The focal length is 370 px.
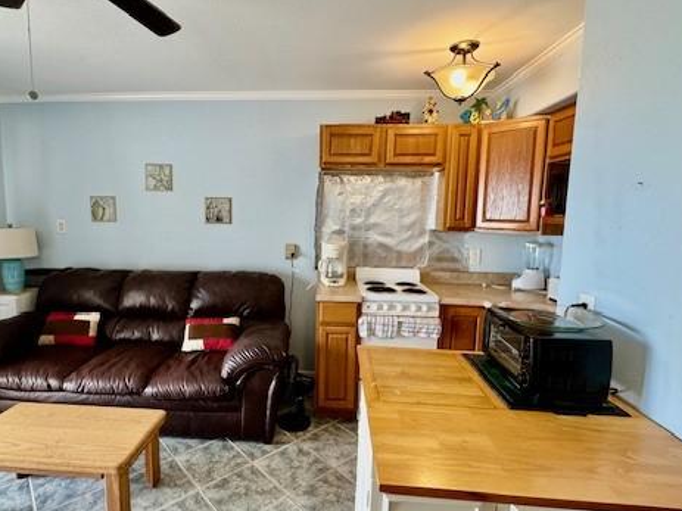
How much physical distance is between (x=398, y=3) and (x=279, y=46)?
766 millimetres

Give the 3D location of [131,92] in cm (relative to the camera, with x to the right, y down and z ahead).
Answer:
(-178, -138, 294)

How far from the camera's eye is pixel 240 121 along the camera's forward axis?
307 cm

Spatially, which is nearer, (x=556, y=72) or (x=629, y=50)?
(x=629, y=50)

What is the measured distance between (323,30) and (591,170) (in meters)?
1.46

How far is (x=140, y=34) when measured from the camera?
6.46 feet

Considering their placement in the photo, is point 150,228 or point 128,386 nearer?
point 128,386

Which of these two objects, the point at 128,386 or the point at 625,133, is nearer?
the point at 625,133

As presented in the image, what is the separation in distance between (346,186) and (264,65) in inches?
43.7

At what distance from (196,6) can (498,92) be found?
2323mm

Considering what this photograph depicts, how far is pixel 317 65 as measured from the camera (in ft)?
8.20

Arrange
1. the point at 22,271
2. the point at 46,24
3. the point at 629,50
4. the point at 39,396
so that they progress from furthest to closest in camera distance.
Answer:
1. the point at 22,271
2. the point at 39,396
3. the point at 46,24
4. the point at 629,50

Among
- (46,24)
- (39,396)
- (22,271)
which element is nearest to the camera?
(46,24)

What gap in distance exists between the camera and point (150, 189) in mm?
3090

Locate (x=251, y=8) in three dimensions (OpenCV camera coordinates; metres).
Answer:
(-0.45, -1.20, 1.75)

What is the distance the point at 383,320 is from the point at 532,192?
1.27 meters

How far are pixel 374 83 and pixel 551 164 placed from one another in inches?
53.2

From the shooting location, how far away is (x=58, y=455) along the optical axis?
146 cm

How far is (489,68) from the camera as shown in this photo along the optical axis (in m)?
2.18

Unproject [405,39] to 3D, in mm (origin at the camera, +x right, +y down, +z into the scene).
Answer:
(349, -1227, 2136)

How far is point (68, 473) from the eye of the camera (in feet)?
4.69

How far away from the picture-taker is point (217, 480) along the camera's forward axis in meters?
1.95

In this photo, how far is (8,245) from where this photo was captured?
8.91ft
